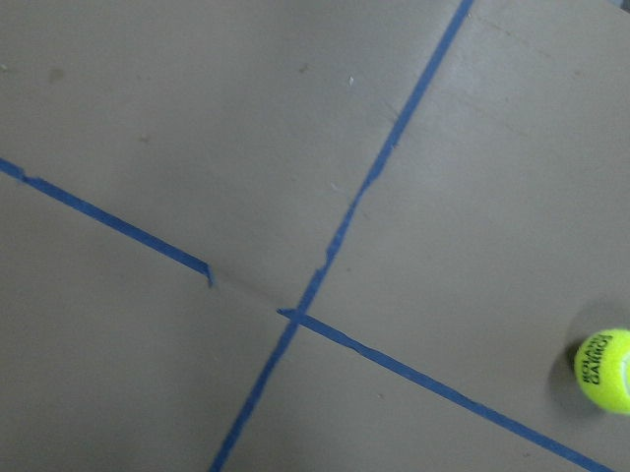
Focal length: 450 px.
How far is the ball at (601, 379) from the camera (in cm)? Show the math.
Actual size ≈ 6.1 cm
Edges: (601, 330), (601, 407)
Apparent size = 407 - 330 = 77 px
Distance from the camera = focal length · actual size / apparent size = 450 · 6.1 / 77 = 35.6 cm
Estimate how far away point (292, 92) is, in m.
0.404
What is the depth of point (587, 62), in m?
0.423
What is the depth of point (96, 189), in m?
0.389
